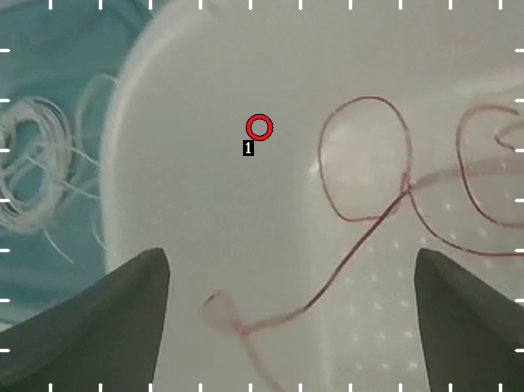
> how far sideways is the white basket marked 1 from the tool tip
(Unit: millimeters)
left by 18
